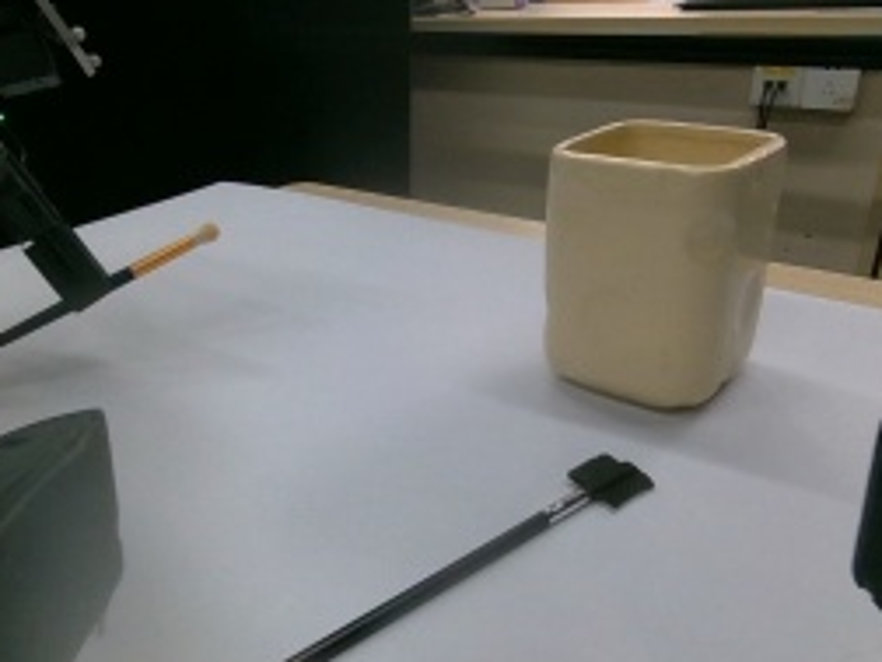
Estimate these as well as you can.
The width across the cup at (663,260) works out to 4 inches.
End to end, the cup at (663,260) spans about 5 inches.
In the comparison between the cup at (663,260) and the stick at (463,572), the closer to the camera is the stick.
